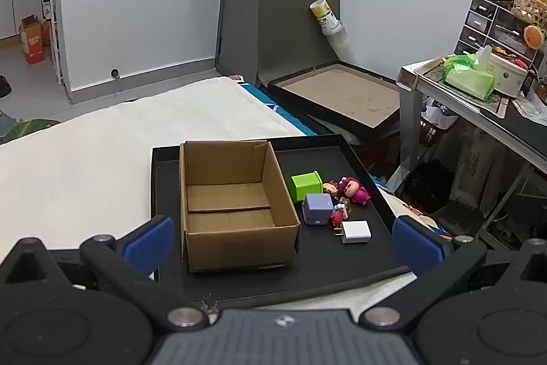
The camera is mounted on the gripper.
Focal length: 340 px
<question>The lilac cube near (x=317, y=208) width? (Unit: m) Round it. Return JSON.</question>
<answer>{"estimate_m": 0.05}</answer>
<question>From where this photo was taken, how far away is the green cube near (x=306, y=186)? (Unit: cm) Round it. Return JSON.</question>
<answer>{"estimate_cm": 60}</answer>
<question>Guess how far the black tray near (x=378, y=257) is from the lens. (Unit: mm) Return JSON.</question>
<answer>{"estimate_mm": 546}</answer>
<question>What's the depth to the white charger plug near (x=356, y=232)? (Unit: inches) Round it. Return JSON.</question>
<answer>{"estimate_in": 22}</answer>
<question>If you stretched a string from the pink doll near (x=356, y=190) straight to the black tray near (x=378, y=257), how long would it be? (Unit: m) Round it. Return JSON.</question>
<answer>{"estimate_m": 0.14}</answer>
